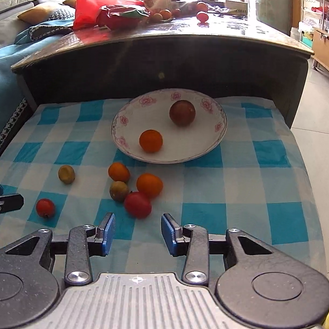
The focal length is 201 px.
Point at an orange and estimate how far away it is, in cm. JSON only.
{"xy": [150, 140], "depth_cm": 28.4}
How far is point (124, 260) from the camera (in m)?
0.213
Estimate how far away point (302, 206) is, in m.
0.194
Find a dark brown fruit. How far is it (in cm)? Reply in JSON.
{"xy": [182, 112], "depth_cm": 30.1}
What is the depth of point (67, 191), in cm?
29.3
